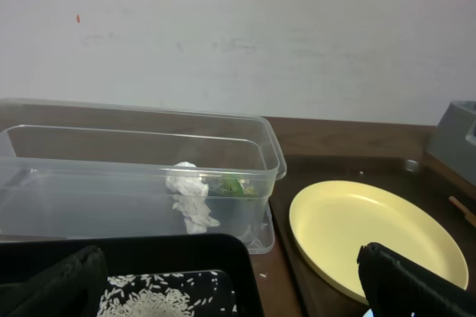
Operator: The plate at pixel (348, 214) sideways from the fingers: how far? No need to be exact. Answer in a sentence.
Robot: In the left-right direction, the plate at pixel (348, 214) is displaced from the claw by 0.15m to the right.
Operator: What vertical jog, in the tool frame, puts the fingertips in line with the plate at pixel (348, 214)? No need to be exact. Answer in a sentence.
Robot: The TCP, moving up or down in the gripper frame to center on the plate at pixel (348, 214), needs to go 0.15m down.
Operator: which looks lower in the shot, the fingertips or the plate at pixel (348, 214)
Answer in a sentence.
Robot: In the shot, the fingertips appear lower than the plate at pixel (348, 214).
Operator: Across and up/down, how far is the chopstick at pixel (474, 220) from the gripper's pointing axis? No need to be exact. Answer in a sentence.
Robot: The alignment correction needed for the chopstick at pixel (474, 220) in the gripper's own frame is 0.32m to the right and 0.17m down.
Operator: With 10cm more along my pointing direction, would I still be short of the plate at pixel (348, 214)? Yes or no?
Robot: yes
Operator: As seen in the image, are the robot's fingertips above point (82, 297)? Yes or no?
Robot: Yes.
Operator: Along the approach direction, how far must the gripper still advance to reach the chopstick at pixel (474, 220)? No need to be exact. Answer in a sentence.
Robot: For the fingertips to be even with the chopstick at pixel (474, 220), the arm must advance 0.23m.
